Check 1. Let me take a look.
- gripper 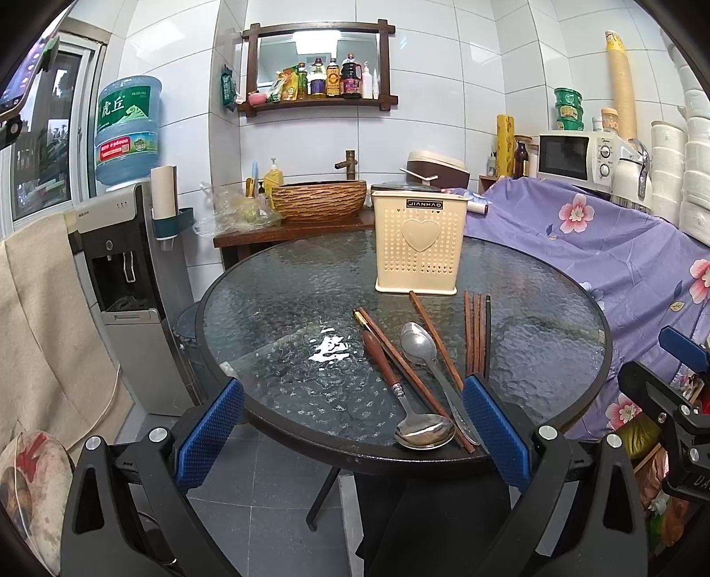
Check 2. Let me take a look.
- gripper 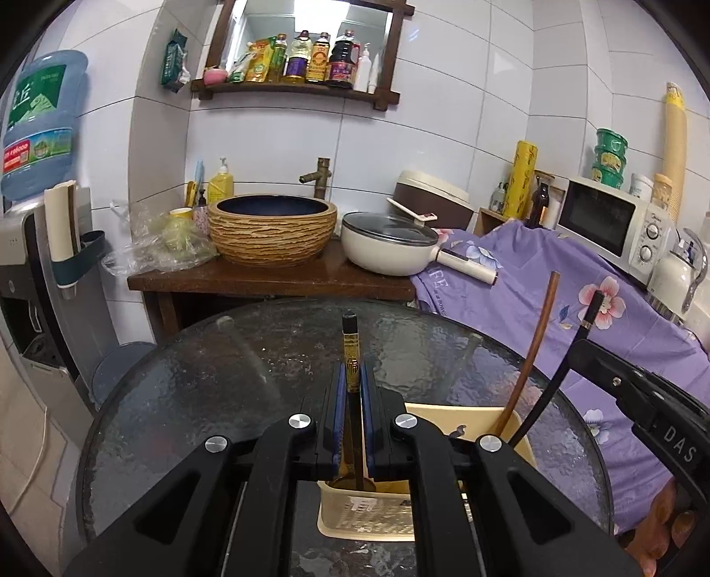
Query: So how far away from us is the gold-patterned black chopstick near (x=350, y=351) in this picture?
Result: 12.0 cm
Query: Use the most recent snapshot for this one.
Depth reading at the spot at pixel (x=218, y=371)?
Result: 36.6 cm
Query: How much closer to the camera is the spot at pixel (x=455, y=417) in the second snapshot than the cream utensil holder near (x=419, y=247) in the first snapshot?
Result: 21.7 cm
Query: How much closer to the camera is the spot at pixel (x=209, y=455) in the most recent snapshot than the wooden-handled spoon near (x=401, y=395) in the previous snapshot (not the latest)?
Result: 17.5 cm
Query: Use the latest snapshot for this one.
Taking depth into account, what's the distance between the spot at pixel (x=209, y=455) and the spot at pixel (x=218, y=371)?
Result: 35.5 cm
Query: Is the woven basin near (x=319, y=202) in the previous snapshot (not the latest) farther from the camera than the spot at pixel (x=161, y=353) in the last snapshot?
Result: yes
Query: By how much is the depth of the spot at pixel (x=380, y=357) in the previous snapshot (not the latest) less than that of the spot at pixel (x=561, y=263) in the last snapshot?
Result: 42.6 cm
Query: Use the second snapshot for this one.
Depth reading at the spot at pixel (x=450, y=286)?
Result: 72.6 cm
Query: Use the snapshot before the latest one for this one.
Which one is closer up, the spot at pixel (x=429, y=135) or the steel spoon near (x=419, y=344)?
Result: the steel spoon near (x=419, y=344)
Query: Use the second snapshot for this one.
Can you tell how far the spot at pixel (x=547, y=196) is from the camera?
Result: 80.0 cm
